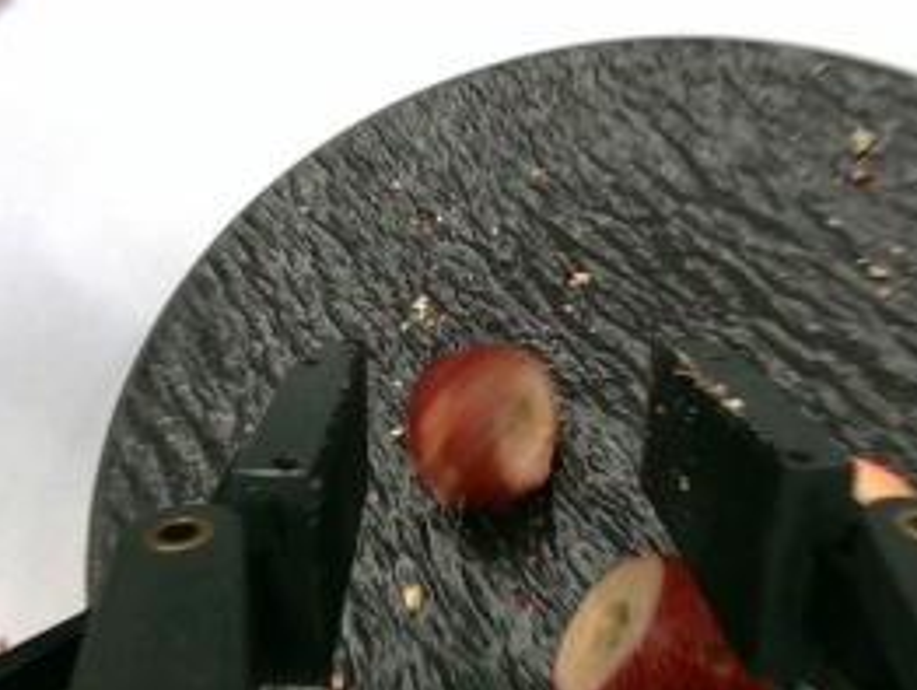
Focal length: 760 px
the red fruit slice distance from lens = 138mm
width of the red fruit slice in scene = 28mm
